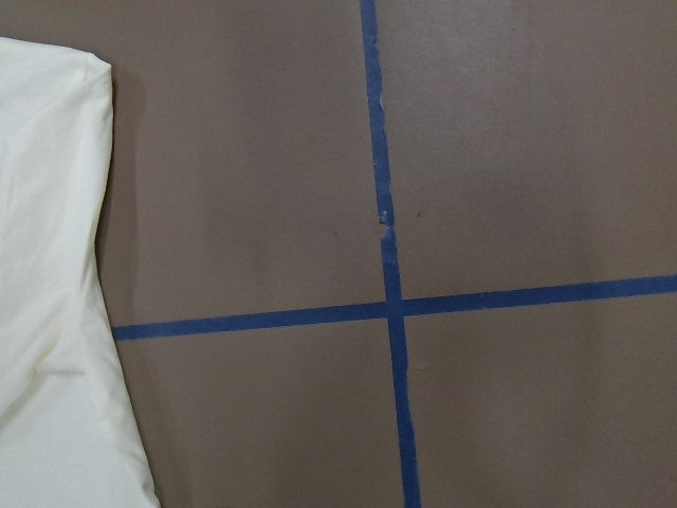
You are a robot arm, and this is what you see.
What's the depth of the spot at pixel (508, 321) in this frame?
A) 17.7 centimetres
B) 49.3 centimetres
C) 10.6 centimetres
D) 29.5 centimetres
D
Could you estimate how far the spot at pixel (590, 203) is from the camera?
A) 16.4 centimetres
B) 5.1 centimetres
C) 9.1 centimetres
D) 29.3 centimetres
D
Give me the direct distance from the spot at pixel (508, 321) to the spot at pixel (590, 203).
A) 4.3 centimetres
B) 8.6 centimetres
B
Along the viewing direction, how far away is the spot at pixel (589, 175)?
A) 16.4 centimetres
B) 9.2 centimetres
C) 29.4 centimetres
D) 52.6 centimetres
C
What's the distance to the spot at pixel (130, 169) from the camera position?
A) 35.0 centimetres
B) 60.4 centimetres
A
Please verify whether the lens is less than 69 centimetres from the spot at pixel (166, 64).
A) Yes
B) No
A
